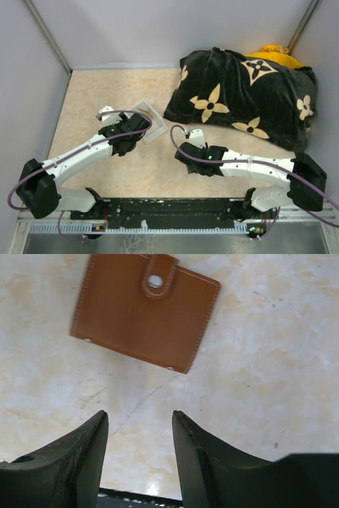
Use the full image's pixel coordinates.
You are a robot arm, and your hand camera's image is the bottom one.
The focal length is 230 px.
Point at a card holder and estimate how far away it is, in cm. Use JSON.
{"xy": [144, 312], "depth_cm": 18.6}
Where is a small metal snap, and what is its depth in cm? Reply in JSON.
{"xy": [154, 280], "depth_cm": 17.9}
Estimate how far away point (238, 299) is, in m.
0.200
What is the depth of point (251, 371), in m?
0.218
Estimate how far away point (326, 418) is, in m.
0.236
